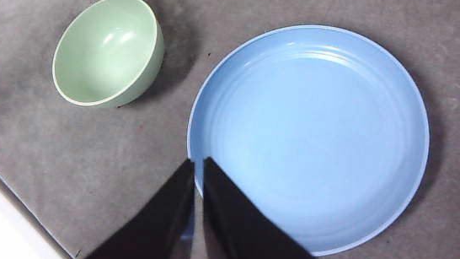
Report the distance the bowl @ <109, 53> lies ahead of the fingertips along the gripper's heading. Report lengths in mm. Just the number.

347

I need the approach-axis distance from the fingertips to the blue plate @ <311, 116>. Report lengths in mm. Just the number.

205

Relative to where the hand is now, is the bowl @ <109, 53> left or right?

left

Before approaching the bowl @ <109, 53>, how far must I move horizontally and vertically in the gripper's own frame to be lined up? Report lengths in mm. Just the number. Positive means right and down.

(-109, 68)

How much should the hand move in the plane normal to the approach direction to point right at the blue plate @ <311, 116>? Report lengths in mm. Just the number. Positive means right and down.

(103, 84)

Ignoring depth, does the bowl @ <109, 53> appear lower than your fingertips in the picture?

no

